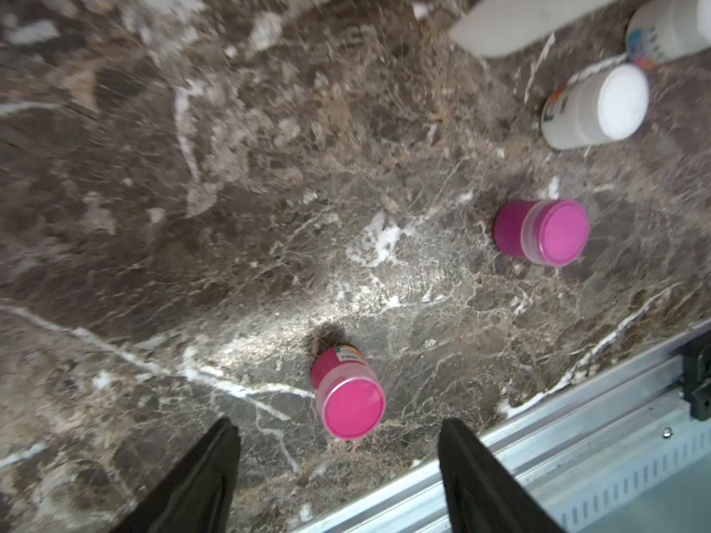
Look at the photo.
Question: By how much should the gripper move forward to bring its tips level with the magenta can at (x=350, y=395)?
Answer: Approximately 4.0 cm.

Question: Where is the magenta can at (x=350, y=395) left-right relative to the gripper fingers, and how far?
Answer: Roughly 0.5 cm to the right for the magenta can at (x=350, y=395).

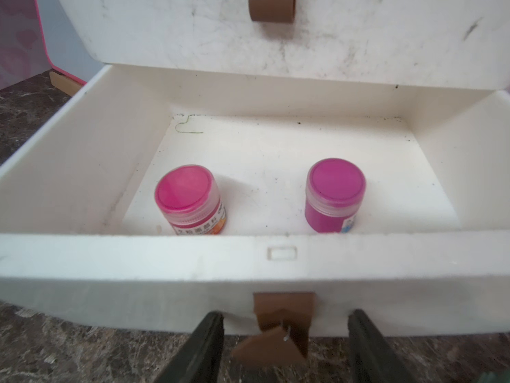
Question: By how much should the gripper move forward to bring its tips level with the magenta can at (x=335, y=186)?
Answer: Approximately 5.3 cm.

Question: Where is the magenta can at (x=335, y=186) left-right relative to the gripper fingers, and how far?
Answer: Roughly 2.9 cm to the right for the magenta can at (x=335, y=186).

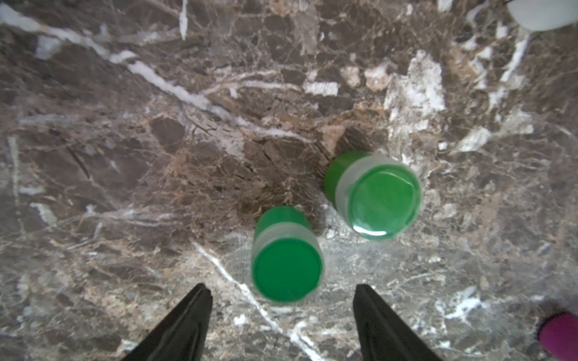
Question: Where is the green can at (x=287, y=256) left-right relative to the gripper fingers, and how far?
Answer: Roughly 0.2 cm to the right for the green can at (x=287, y=256).

